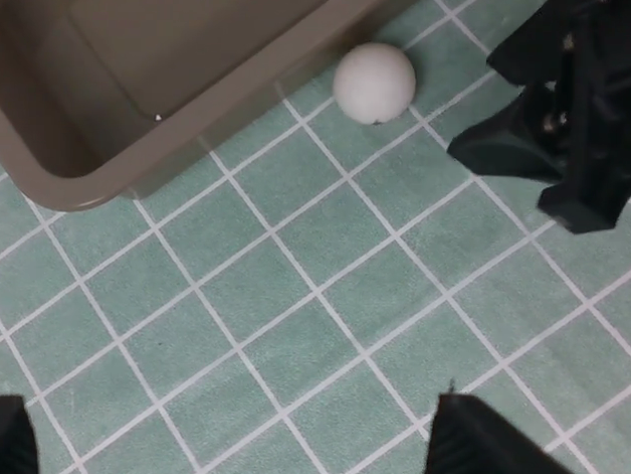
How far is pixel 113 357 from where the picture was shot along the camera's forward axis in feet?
1.488

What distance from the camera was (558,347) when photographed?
1.417 ft

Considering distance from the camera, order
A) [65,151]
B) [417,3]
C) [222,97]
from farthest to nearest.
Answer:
[417,3], [65,151], [222,97]

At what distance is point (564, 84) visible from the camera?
0.349 meters

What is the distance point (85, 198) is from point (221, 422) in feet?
0.430

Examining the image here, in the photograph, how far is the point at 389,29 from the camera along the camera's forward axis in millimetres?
493

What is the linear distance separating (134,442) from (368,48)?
0.228 m

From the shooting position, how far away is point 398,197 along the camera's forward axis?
464 mm

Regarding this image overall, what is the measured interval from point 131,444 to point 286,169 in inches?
6.32

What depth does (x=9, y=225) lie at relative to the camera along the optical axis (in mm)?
484

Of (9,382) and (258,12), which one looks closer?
(9,382)

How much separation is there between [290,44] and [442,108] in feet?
0.368

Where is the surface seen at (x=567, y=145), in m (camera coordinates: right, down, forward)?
(0.093, -0.034, 0.352)

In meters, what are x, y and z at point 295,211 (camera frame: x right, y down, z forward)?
(-0.010, -0.013, 0.467)

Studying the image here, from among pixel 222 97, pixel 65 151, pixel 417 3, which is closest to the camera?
pixel 222 97

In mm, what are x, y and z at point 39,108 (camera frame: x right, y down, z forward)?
(-144, -68, 462)

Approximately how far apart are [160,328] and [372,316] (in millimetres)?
107

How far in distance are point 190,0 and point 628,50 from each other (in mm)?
277

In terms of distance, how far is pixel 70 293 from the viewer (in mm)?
467

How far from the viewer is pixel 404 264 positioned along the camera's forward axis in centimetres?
45.2

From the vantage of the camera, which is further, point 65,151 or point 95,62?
point 95,62

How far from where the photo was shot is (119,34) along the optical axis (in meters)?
0.511

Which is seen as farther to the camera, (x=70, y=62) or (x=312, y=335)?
(x=70, y=62)
